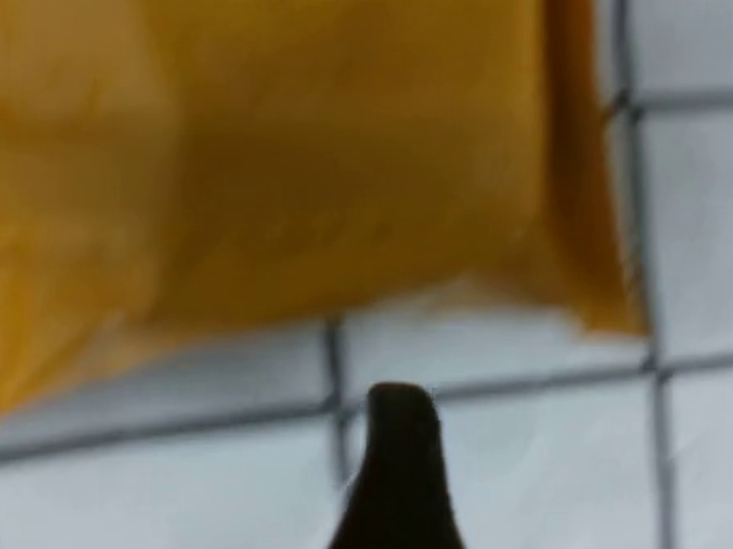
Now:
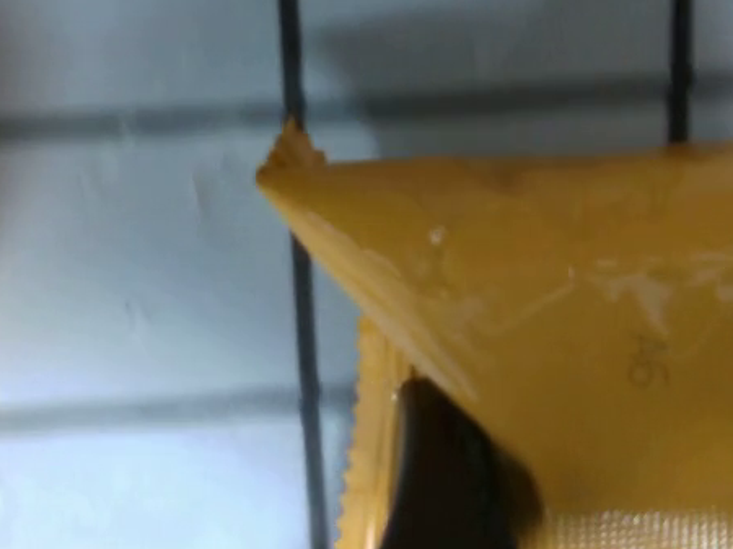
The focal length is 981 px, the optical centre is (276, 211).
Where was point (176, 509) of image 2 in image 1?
out of view
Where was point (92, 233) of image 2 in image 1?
out of view
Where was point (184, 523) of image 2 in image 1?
out of view
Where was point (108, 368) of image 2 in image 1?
out of view
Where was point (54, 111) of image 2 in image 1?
out of view
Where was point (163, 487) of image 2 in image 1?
out of view
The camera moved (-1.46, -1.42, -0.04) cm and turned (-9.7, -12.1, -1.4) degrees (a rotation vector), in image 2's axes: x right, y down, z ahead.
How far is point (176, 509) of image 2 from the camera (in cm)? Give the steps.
In image 1: out of view, so can't triangulate
Depth ≈ 13.8 cm
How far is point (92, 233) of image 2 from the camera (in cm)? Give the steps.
In image 1: out of view, so can't triangulate
Depth ≈ 13.0 cm
